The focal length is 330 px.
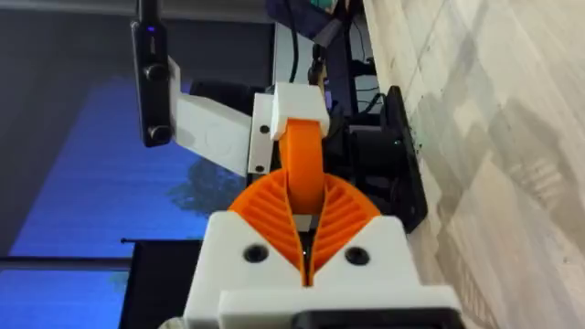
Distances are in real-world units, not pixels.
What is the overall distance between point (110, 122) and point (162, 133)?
2226 mm

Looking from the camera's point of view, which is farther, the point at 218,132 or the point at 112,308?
the point at 112,308

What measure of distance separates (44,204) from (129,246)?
599 mm

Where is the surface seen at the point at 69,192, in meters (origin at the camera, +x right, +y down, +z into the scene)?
(-1.387, 0.201, 2.042)

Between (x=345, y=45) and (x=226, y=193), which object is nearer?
(x=345, y=45)

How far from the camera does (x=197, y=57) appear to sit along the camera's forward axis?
7.937 ft

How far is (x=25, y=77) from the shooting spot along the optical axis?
2317mm

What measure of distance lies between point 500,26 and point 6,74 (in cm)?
302.7

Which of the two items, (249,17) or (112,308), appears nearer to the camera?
(112,308)

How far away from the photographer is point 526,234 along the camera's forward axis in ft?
0.743

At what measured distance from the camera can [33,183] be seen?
2.052 m

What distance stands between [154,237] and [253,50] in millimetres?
1452

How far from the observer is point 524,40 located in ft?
0.775

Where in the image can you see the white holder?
(292,109)

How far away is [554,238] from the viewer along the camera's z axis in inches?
8.06

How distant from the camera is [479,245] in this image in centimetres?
27.8

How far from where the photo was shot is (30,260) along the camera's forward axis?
1.891 m

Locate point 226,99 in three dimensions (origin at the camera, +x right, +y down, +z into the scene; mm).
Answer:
(-72, -62, 342)

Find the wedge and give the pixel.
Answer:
(302, 169)
